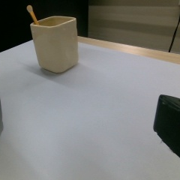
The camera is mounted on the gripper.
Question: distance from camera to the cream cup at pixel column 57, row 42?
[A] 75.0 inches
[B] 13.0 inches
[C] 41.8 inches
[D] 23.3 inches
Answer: B

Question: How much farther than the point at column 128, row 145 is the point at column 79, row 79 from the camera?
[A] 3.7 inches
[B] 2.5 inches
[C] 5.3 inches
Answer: C

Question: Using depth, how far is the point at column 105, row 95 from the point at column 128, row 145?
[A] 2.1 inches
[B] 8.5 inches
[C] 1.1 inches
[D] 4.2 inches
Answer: D

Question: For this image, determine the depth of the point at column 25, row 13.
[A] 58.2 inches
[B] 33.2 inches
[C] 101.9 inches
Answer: B

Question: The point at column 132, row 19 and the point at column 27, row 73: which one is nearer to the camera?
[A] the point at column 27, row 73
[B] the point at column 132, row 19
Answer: A

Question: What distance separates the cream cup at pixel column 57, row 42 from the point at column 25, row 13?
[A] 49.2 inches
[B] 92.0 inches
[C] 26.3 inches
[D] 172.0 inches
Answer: C

